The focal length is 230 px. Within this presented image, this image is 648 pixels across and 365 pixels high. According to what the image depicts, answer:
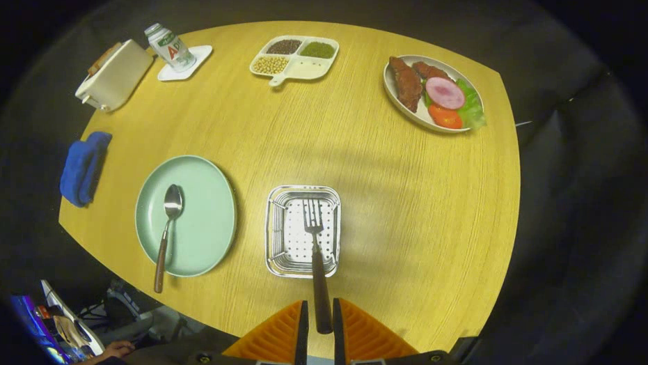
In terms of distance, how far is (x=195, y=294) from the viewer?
0.952ft

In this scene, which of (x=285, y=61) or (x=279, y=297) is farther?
(x=285, y=61)

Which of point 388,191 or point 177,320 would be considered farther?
point 177,320

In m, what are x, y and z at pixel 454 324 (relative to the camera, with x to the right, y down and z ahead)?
(0.227, 0.260, 0.263)

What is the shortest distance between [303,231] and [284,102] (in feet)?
0.833

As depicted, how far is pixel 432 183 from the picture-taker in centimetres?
32.7

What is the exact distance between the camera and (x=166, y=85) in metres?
0.413

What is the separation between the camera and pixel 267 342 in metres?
0.079

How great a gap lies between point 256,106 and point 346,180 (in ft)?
0.724

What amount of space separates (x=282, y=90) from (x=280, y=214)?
0.265 meters

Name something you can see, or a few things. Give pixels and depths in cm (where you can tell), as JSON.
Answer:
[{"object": "spoon", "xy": [168, 230], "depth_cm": 30.2}, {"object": "coaster", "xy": [199, 54]}, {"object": "fork", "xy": [314, 246]}, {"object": "pale green plate", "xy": [210, 215], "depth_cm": 31.7}, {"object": "toaster", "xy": [113, 76]}, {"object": "square wire cutlery holder", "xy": [282, 260]}]

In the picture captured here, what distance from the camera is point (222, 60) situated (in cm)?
42.1

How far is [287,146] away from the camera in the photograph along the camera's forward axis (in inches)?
13.77

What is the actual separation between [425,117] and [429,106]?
1.19 inches

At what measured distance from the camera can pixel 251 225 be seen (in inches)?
12.55

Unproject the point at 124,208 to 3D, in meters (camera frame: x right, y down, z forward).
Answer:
(-0.407, 0.041, 0.333)

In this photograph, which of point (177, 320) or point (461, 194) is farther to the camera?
point (177, 320)

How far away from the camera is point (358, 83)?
381 mm
